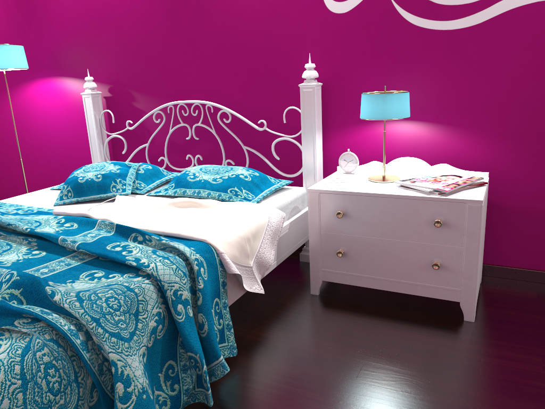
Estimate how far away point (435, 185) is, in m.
2.093
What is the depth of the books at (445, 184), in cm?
208.1
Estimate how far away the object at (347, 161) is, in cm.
236.1
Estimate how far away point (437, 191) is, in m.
2.088
